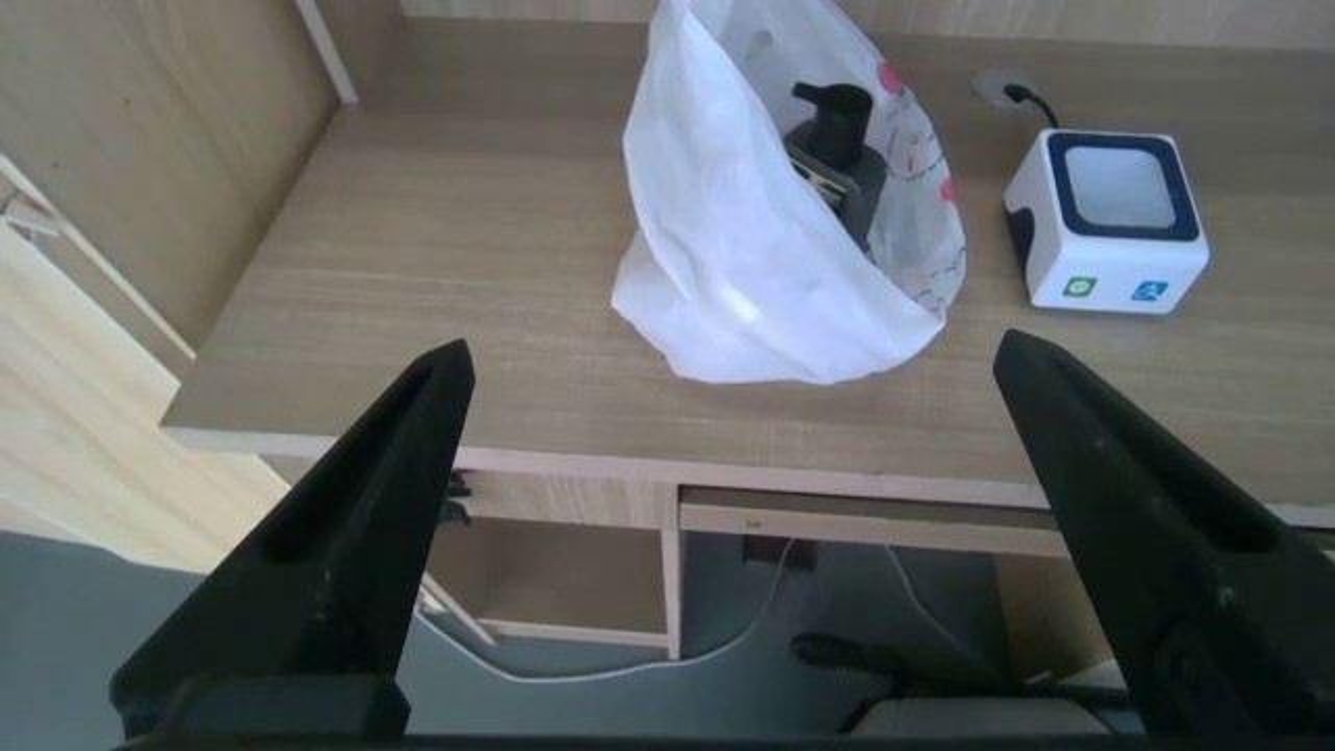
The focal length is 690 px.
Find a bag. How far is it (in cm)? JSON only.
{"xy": [754, 293], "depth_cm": 38.5}
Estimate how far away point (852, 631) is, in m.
1.035
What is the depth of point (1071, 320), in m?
0.464
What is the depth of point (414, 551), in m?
0.101
